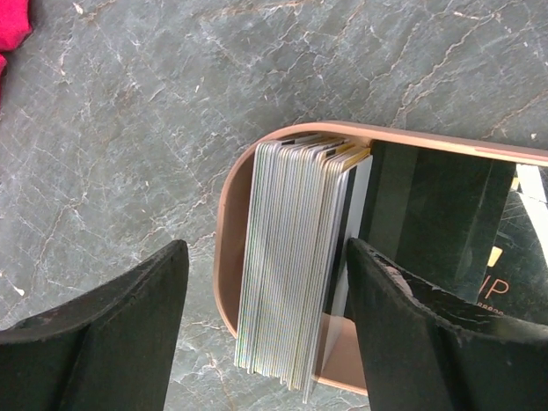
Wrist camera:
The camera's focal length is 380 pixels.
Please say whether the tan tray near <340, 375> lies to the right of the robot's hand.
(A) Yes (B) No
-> A
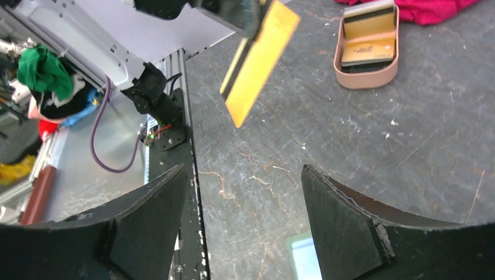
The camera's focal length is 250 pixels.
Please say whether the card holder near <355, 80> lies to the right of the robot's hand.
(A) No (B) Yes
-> B
